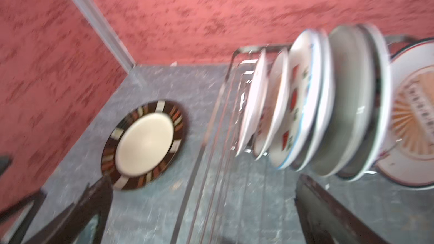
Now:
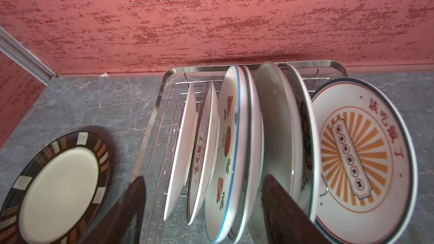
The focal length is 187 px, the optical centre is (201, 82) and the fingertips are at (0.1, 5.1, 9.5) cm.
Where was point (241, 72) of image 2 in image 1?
[315, 32]
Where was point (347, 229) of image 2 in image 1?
[417, 174]
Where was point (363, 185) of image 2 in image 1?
out of view
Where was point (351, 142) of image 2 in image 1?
[429, 99]
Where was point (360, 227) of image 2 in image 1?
[432, 169]
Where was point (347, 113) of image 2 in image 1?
[428, 73]
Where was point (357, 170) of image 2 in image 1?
[433, 121]
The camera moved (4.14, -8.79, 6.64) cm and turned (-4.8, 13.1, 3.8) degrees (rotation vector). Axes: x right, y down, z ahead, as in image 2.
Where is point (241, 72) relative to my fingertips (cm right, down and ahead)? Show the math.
Same point in image 1: (315, 32)
Lens distortion: small
Without the rotation = (315, 32) rotated by (4.8, -13.1, -3.8) degrees = (261, 15)
Parallax in y = 15 - 72 = -57 px
Pixels from centre = 15 - 82 = -67 px
Depth = (focal length * move down - pixels from centre * move ahead) / parallax = (187 * (-8.79) - (-67) * 6.64) / (-57) = (-1643.73 - (-444.88)) / (-57) = -1198.85 / (-57) = 21.0 cm
Right of the camera: about 4.6 cm
Down from the camera: about -1.0 cm
From the fingertips = (right, down, depth) - fingertips = (4.6, -1.0, 21.0) - (0.1, 5.1, 9.5) = (4.5, -6.1, 11.5) cm
Between the fingers? no
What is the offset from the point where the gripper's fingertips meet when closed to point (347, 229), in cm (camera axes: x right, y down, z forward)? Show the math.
Same point in image 1: (417, 174)
Lens distortion: small
Without the rotation = (417, 174) rotated by (4.8, -13.1, -3.8) degrees = (336, 130)
Parallax in y = 130 - 229 = -99 px
Pixels from centre = 130 - 82 = 48 px
Depth = (focal length * move down - pixels from centre * move ahead) / parallax = (187 * (-8.79) - 48 * 6.64) / (-99) = (-1643.73 - 318.72) / (-99) = -1962.45 / (-99) = 19.8 cm
Right of the camera: about 15.5 cm
Down from the camera: about 14.5 cm
From the fingertips = (right, down, depth) - fingertips = (15.5, 14.5, 19.8) - (0.1, 5.1, 9.5) = (15.4, 9.4, 10.3) cm
Between the fingers? no
